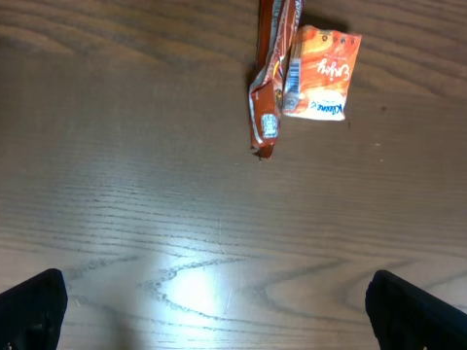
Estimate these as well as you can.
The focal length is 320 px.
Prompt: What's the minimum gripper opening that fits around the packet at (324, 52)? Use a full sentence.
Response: The packet at (324, 52) is approximately 53 millimeters in width.

